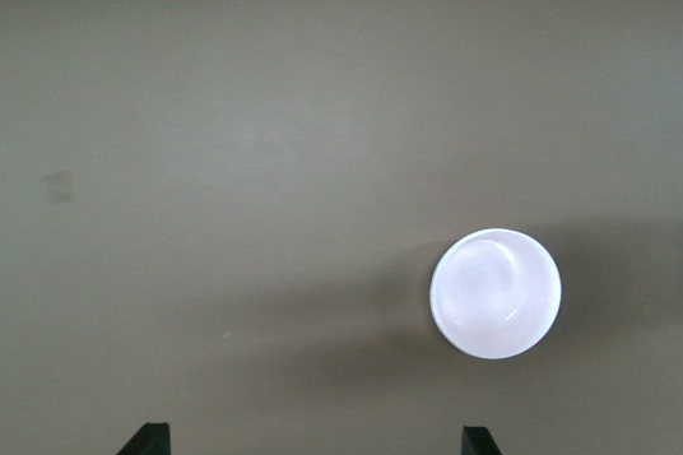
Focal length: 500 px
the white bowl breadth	126 millimetres
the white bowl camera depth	488 millimetres
